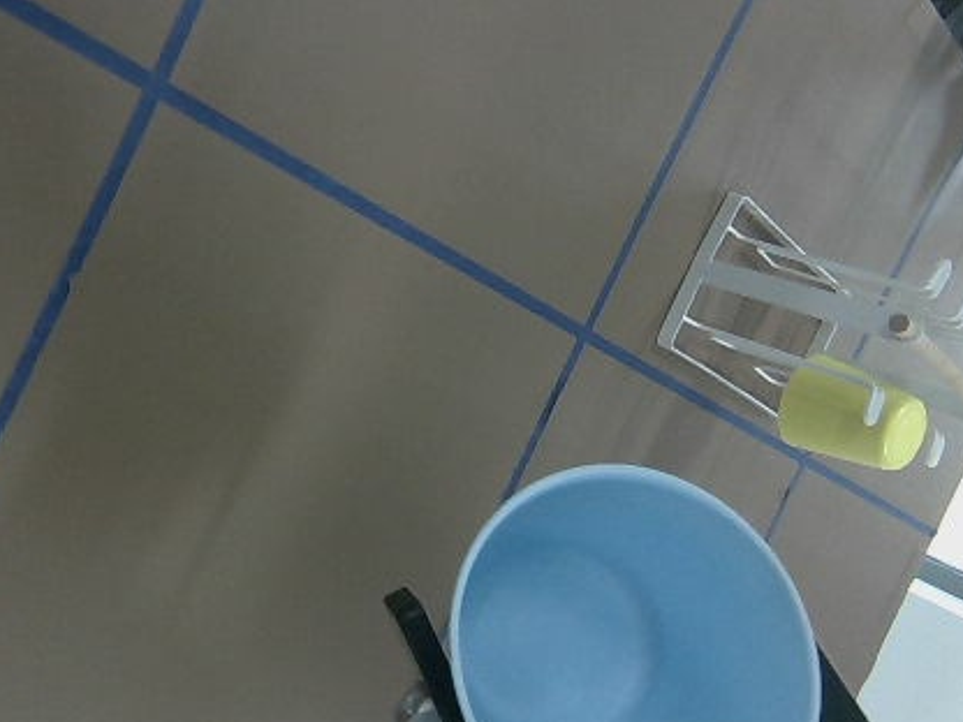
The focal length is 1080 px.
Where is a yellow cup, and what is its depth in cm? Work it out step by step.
Position in the image: (820, 413)
Edge pixels: (840, 456), (867, 372)
Span in pixels = √((867 − 840)² + (456 − 372)²) = 88 px
Actual span ≈ 6.7 cm
Distance = focal length × actual span / span in pixels = 1080 × 6.7 / 88 = 82.2 cm
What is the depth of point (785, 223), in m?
0.904
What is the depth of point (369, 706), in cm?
76.9
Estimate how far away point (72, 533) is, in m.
0.578
